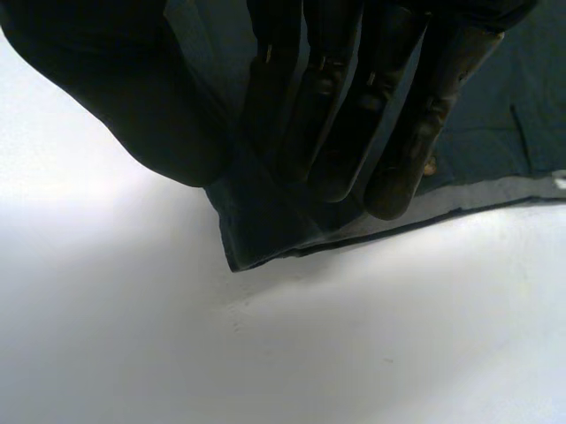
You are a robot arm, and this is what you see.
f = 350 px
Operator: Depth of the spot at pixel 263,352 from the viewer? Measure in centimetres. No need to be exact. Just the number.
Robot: 21
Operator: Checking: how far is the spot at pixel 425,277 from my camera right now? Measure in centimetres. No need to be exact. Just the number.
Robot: 22
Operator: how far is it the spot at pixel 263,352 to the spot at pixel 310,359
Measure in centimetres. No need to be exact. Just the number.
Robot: 3
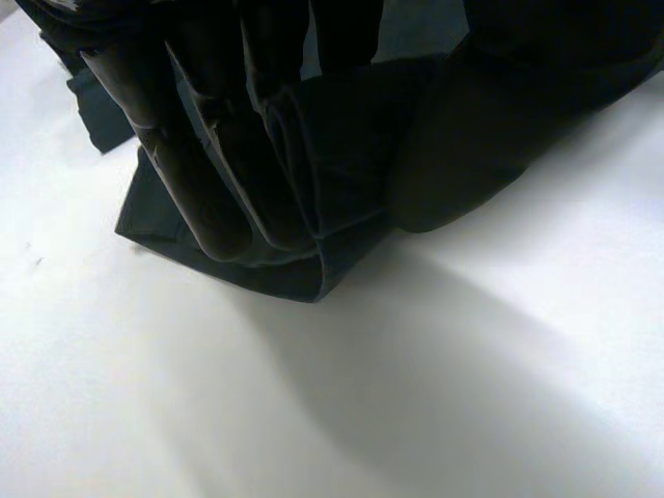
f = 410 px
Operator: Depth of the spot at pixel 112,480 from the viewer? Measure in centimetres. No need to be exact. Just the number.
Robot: 18
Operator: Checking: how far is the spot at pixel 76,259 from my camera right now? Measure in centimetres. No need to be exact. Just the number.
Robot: 26
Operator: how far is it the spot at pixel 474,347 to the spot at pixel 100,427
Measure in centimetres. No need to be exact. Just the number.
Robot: 18
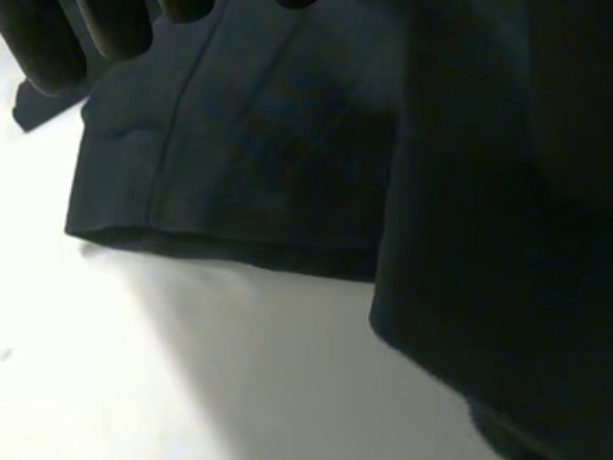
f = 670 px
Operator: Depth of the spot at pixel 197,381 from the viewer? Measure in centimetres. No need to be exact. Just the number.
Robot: 19
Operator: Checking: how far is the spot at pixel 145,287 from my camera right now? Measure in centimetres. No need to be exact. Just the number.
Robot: 22
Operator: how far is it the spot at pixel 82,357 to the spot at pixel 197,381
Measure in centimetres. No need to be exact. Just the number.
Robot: 5
